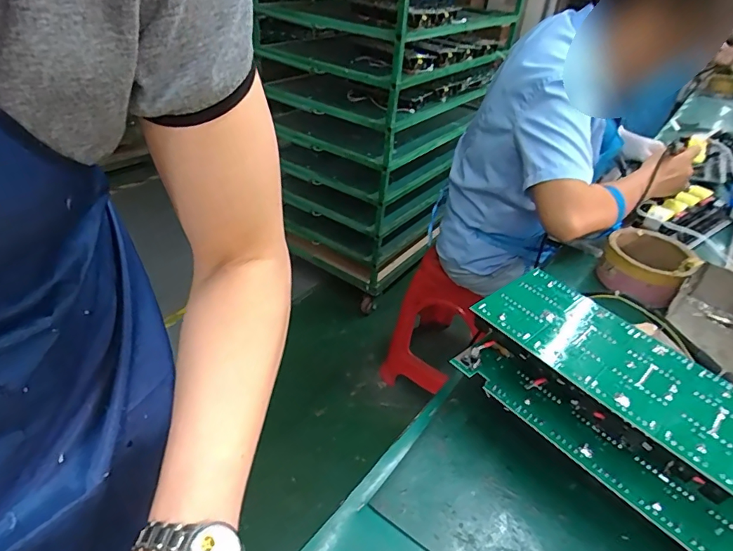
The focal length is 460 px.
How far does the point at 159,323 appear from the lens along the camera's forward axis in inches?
20.55

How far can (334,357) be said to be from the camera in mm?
1571

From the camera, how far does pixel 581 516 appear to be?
0.417 m

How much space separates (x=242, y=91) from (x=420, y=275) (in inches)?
43.62

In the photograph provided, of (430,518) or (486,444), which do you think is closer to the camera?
(430,518)

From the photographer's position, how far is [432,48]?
5.407 ft

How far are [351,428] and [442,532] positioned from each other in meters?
1.034

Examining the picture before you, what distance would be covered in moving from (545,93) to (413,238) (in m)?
1.026

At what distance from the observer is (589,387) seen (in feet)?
1.316

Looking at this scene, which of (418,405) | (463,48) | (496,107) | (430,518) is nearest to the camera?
(430,518)

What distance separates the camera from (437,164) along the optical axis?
1789mm

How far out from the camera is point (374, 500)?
0.411 metres

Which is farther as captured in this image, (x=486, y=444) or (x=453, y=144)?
(x=453, y=144)

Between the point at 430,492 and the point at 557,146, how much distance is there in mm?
597

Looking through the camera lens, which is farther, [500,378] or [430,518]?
[500,378]

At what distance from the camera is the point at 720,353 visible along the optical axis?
58.8 centimetres

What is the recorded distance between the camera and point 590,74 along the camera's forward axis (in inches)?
40.33

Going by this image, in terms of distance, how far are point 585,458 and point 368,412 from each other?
43.12 inches

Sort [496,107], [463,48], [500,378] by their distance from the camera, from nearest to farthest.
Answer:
[500,378], [496,107], [463,48]

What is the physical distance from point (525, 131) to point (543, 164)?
0.086 metres

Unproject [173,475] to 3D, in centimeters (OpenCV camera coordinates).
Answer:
(-10.9, 11.3, 26.2)

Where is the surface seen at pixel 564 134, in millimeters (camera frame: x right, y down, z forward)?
(325, -232, 764)

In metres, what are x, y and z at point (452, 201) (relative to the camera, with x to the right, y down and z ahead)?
(0.203, -0.175, 1.093)
